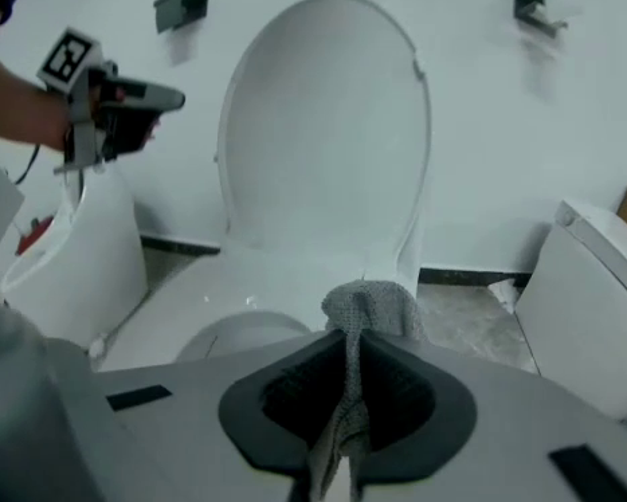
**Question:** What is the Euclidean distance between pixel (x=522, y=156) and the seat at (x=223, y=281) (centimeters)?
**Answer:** Around 91.3 centimeters

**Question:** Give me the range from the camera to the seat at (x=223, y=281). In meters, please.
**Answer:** Around 0.312 meters

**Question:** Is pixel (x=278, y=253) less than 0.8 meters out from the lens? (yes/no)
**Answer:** Yes

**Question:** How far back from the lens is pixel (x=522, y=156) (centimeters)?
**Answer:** Around 41.8 centimeters

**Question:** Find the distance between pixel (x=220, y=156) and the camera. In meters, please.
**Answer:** Around 0.337 meters

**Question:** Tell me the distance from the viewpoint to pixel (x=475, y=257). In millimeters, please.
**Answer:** Around 679 millimeters

